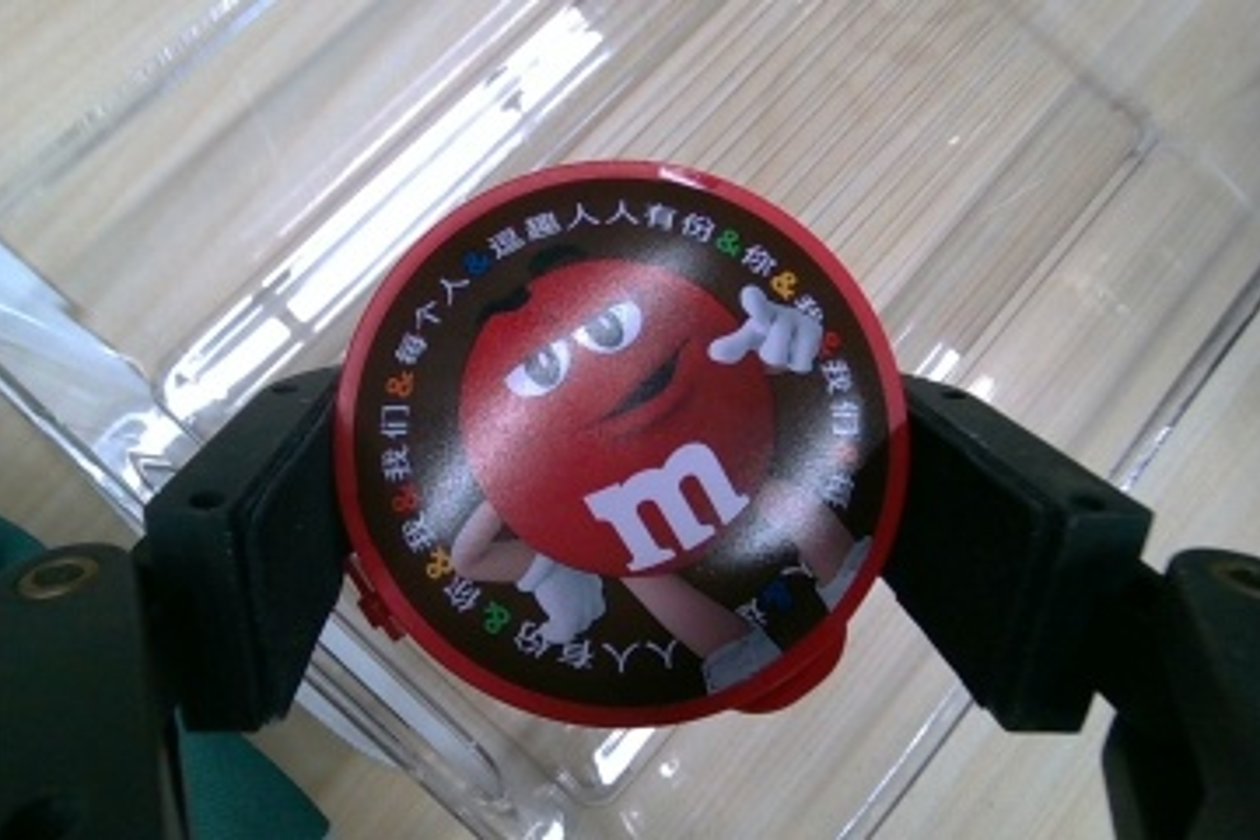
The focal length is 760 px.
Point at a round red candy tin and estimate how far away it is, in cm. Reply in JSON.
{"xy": [624, 404], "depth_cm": 7.5}
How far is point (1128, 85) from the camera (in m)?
0.230
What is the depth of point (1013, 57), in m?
0.227
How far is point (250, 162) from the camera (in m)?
0.198
